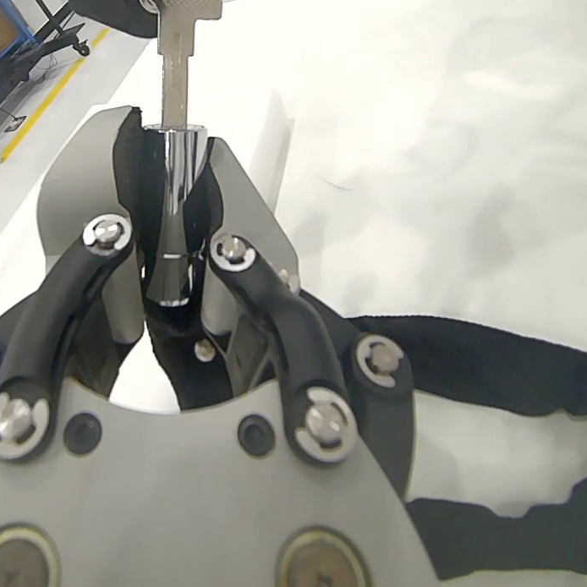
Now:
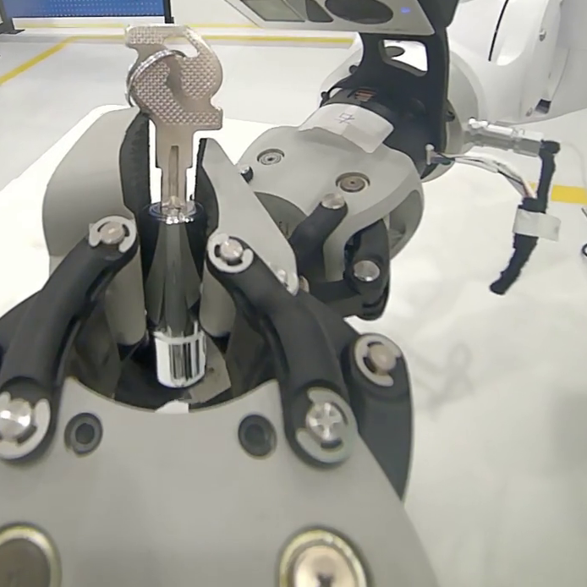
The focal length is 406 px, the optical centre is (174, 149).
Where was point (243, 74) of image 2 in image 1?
out of view
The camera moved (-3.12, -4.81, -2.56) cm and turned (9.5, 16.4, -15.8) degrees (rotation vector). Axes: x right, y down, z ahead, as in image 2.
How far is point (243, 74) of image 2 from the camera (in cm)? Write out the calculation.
In image 1: out of view, so can't triangulate
Depth by eye ~ 231.9 cm
